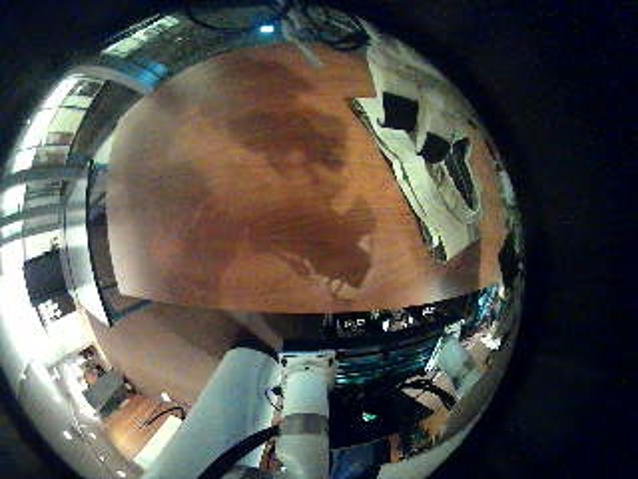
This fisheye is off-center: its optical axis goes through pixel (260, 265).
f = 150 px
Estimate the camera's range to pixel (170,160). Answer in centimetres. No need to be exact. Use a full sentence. In this image, the depth of pixel (170,160) is roughly 22cm.
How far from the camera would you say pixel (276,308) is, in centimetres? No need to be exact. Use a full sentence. The distance between the lens and pixel (276,308) is 23cm.
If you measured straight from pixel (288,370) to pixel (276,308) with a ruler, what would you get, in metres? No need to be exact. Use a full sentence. The distance from pixel (288,370) to pixel (276,308) is 0.19m.
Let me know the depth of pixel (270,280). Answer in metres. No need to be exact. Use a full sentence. From the lens, pixel (270,280) is about 0.22m away.
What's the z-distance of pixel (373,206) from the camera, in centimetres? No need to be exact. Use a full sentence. Pixel (373,206) is at a depth of 16cm.
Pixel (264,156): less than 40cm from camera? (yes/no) yes
